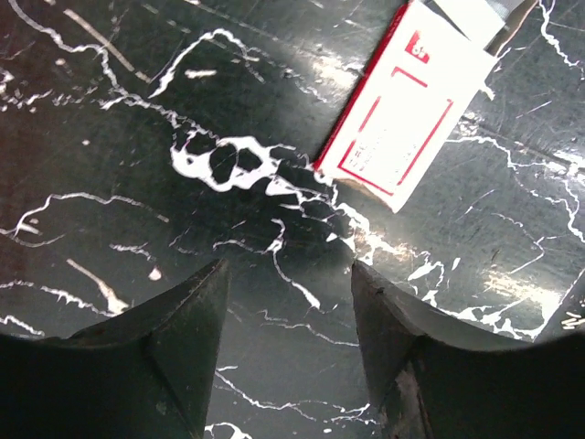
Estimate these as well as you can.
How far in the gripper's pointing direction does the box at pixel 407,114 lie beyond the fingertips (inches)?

1.4

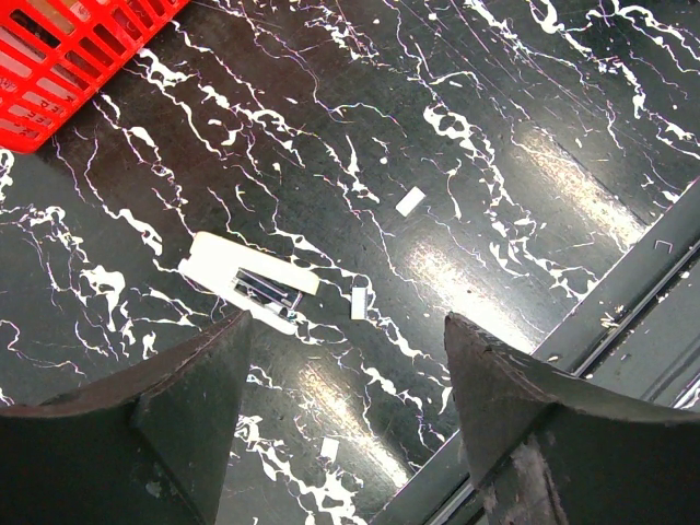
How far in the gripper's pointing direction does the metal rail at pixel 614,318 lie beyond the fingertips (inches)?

4.6

